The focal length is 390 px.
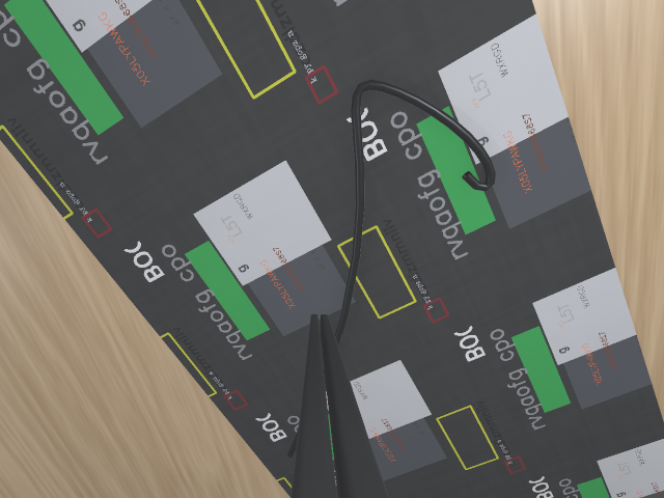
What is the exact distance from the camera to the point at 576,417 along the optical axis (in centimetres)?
30.0

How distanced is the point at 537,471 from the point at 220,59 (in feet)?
1.20

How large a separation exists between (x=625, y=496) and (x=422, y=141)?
33.2cm

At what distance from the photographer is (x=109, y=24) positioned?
186mm

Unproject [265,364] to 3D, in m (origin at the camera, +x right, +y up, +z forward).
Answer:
(-0.048, -0.081, 0.268)

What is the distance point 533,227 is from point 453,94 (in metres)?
0.09

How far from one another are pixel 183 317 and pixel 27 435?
0.571 feet

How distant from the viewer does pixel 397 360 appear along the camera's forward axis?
273 mm

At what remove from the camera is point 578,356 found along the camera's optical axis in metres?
0.28

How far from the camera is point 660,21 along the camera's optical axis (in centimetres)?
20.8

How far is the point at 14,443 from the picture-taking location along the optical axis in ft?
0.93

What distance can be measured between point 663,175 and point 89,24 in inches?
12.59

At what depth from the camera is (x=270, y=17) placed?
19.2cm

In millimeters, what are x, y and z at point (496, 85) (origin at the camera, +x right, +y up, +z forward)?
(84, 85, 212)

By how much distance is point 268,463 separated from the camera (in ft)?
0.99

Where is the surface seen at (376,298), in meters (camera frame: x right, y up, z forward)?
(0.027, -0.032, 0.254)

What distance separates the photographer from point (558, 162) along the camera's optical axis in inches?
9.04
